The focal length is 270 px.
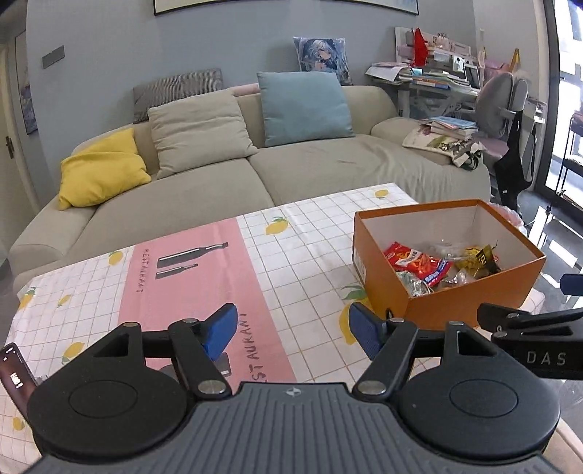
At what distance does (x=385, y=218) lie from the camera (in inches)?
18.40

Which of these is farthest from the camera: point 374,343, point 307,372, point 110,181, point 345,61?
point 345,61

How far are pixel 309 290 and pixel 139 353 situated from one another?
1.362 feet

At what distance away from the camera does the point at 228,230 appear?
665mm

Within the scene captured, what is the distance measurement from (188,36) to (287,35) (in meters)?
0.568

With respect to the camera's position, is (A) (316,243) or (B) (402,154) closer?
(A) (316,243)

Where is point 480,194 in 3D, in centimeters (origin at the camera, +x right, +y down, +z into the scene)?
(85.4, -22.4, 101.4)

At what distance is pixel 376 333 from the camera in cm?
10.0

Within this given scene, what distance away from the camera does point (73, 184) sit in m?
0.843

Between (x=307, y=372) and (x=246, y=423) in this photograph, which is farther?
(x=307, y=372)

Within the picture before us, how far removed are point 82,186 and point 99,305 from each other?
2.316 ft

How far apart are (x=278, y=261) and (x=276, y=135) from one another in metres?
0.869

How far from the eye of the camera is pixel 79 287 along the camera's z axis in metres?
0.518

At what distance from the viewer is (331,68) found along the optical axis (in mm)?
1329

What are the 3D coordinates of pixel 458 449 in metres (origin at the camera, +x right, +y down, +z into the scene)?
(0.032, 0.040, 0.034)

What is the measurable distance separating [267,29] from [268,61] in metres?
0.211

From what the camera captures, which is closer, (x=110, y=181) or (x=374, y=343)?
(x=374, y=343)

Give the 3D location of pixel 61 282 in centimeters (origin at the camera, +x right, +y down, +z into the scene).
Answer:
(-63.9, 10.6, 54.0)

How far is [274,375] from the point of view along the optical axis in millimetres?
343

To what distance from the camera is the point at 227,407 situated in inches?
2.07

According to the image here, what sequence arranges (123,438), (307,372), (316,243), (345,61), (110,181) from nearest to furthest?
1. (123,438)
2. (307,372)
3. (316,243)
4. (110,181)
5. (345,61)

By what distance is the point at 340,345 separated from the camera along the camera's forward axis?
14.76 inches

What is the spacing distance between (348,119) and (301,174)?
574 millimetres
